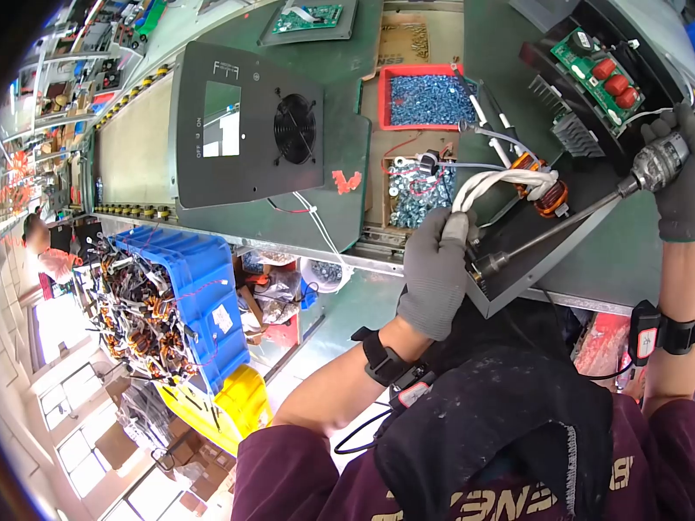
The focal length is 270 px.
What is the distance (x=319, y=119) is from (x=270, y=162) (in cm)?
16.0

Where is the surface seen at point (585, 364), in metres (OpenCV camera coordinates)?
(0.543, 0.244, 0.395)

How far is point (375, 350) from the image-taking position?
250mm

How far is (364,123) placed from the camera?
418 millimetres

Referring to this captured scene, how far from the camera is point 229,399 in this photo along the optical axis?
664mm

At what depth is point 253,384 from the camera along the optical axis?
77.5 cm

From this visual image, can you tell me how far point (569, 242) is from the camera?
188 millimetres

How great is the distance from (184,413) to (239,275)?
76.3 cm

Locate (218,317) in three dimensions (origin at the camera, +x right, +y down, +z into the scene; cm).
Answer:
(-34.7, 14.8, 64.4)

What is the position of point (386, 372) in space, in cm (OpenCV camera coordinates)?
(3.6, 10.9, 24.1)

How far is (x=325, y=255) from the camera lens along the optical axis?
20.88 inches

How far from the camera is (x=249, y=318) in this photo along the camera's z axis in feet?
3.85

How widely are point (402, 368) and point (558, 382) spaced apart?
152mm

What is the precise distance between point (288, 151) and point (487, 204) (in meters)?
0.32

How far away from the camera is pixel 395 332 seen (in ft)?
0.80

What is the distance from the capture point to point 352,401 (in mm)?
258
